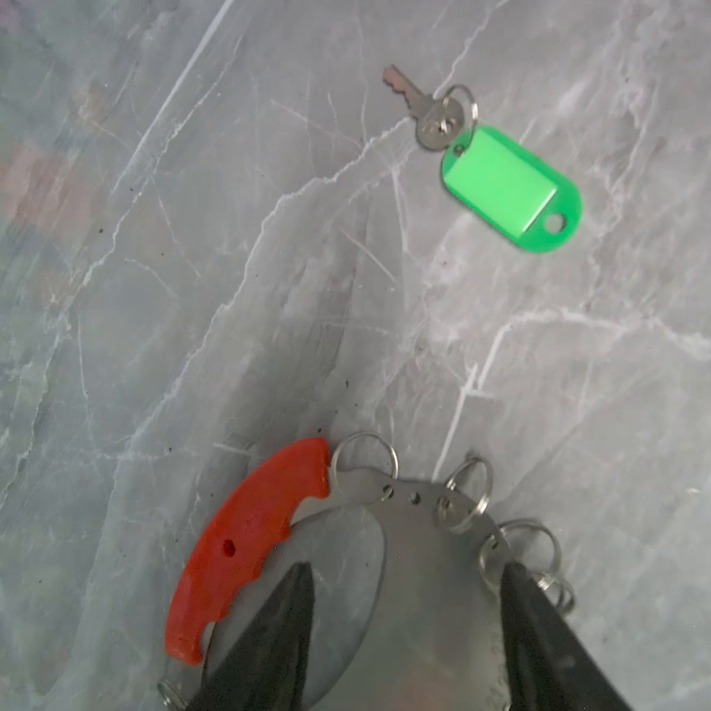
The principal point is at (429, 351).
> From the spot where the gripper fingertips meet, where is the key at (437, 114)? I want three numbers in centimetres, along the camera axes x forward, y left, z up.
(4.1, -1.1, 12.9)
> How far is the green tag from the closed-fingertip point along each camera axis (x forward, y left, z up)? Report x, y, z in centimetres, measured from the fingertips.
(3.0, -2.8, 10.5)
